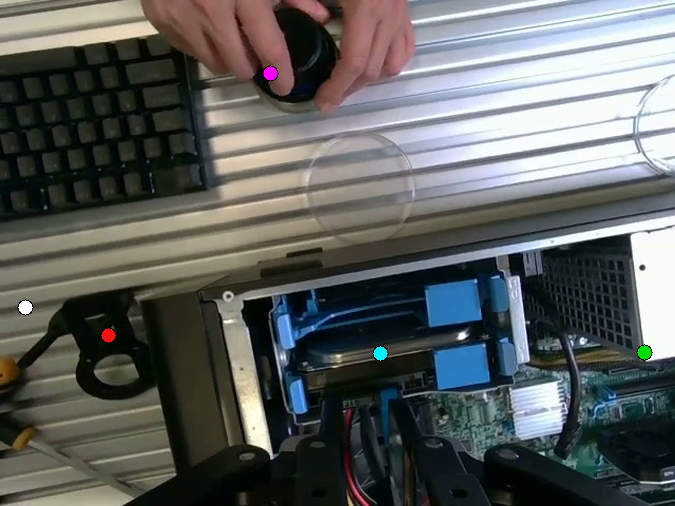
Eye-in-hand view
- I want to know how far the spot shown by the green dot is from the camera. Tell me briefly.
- Roughly 0.196 metres from the viewpoint.
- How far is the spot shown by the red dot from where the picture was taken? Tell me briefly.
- Somewhere near 0.323 metres.
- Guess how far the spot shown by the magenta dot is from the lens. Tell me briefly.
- Somewhere near 0.286 metres.
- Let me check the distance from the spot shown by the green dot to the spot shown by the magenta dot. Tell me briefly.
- 0.274 metres or so.
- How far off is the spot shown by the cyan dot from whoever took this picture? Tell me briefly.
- The depth is 0.209 metres.
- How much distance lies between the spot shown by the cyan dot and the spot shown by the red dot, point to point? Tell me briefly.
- It's about 0.232 metres.
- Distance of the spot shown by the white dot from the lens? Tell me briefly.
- It's roughly 0.350 metres from the lens.
